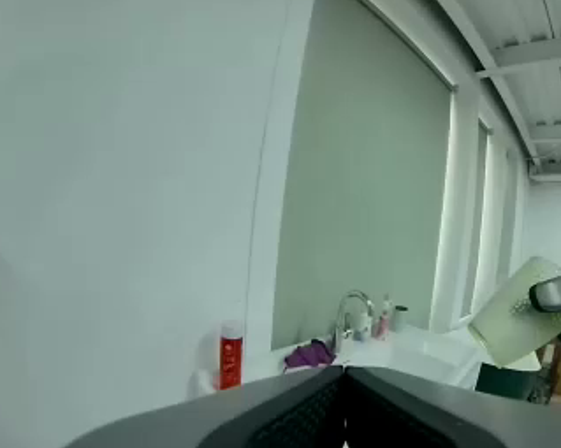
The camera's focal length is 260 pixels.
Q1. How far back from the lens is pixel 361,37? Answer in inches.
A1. It's 49.6 inches away.

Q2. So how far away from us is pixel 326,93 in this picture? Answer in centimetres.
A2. 115.0 centimetres or so.

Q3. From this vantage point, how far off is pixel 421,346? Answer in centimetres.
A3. Maybe 100.1 centimetres.

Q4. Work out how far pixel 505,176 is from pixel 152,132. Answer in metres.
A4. The distance is about 3.587 metres.

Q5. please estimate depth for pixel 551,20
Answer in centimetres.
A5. It's 105.5 centimetres away.

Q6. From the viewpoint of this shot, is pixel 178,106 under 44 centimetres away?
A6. no

